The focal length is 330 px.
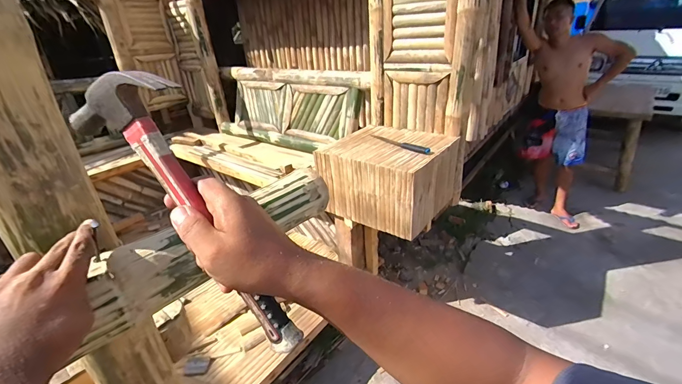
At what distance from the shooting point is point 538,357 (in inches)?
11.23

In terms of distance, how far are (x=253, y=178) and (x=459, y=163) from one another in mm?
1120

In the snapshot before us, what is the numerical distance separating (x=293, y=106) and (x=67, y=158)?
185.8cm

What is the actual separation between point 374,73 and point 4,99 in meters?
1.452

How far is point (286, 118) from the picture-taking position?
2211 mm

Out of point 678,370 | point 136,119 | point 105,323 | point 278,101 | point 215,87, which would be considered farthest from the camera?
point 215,87

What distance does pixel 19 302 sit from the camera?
0.281m

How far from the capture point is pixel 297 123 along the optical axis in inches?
84.47

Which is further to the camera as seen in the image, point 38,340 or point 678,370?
point 678,370

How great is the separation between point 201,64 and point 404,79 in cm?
174.2

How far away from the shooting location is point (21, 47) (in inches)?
12.87

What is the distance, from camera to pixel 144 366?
0.514 metres

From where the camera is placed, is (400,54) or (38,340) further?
(400,54)

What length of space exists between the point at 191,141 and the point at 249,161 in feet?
2.370

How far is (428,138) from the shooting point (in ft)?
4.956

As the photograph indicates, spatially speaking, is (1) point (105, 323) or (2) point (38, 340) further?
(1) point (105, 323)

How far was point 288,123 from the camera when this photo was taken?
2201mm

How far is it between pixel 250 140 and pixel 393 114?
115.7 centimetres

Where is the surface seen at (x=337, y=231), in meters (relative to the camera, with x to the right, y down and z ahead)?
(-0.015, 0.200, 1.695)

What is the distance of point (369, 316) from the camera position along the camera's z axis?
27.3 centimetres

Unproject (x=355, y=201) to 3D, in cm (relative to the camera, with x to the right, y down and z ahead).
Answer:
(6.7, 3.9, 142.7)

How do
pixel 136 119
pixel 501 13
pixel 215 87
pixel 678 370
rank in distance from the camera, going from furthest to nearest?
1. pixel 215 87
2. pixel 501 13
3. pixel 678 370
4. pixel 136 119

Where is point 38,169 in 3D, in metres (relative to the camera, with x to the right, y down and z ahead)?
(-0.320, -0.024, 0.353)
